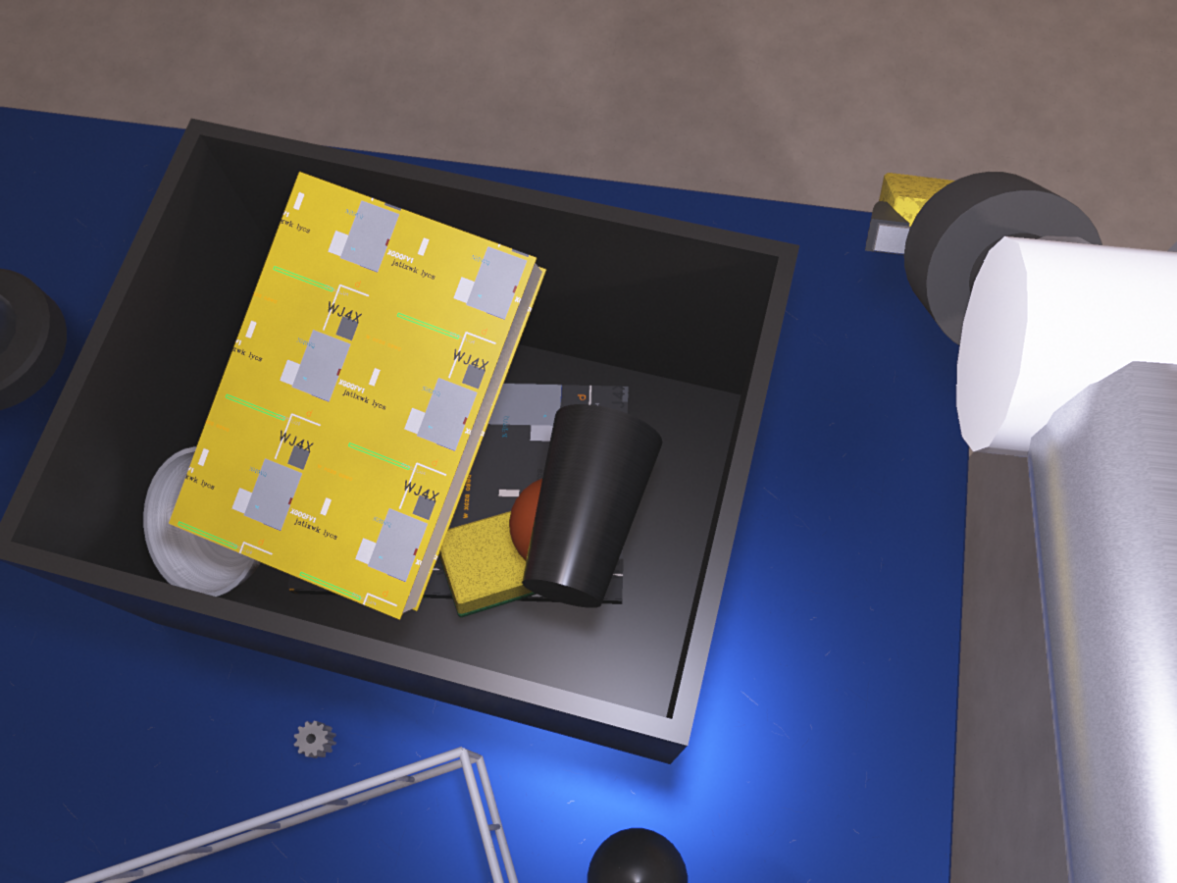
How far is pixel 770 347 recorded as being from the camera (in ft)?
1.95

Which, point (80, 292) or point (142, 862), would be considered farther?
point (80, 292)

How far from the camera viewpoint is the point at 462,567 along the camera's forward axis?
2.348 feet

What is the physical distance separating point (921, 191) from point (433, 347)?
30.6 centimetres

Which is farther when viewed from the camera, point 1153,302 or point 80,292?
point 80,292

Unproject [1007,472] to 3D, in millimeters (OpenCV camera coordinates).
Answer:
(498, 37, 1213)

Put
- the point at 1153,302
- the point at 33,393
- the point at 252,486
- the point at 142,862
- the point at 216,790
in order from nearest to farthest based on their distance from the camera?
the point at 1153,302 < the point at 252,486 < the point at 142,862 < the point at 216,790 < the point at 33,393

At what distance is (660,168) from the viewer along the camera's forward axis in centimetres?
178.3

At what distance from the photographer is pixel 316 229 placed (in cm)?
59.4

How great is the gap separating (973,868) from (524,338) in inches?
31.39

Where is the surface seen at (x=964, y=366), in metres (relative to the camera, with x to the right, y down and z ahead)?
(0.150, -0.030, 0.408)

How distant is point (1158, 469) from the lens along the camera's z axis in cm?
31.5

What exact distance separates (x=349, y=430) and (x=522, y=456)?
220mm

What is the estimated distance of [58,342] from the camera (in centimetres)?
84.3

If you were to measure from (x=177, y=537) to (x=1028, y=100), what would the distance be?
65.89 inches

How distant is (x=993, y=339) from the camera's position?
37.4cm

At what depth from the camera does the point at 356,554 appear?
1.926 feet
